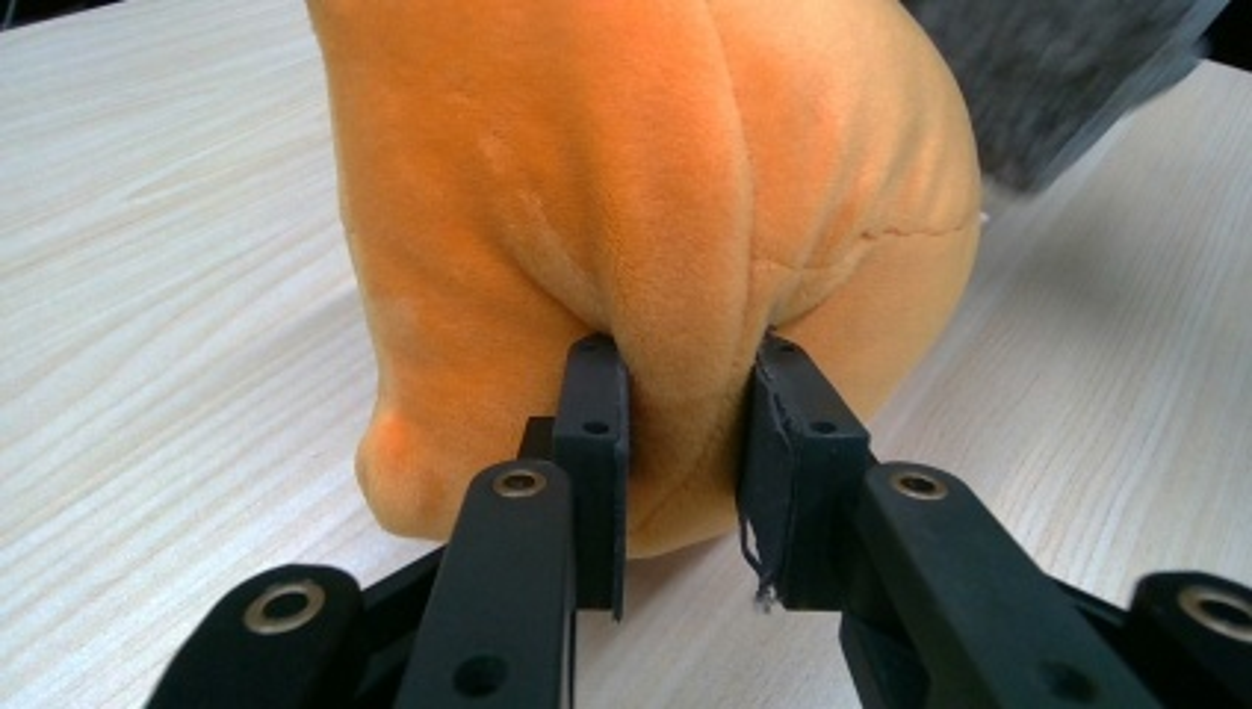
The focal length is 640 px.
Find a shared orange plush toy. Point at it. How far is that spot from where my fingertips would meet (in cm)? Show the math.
Where the fingertips would meet: at (680, 397), depth ≈ 11.4 cm
Shared orange plush toy: at (665, 172), depth ≈ 7.9 cm
Forward = object depth - fingertip depth = 7.9 - 11.4 = -3.5 cm
Right of the fingertips ≈ -0.5 cm
Down from the fingertips ≈ -3.0 cm
Distance = sqrt(forward^2 + right^2 + down^2) = sqrt((-3.5)^2 + (-0.5)^2 + (-3.0)^2) = 4.6 cm
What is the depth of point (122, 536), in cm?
14.4
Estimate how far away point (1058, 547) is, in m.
0.15
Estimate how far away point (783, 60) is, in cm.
9.8
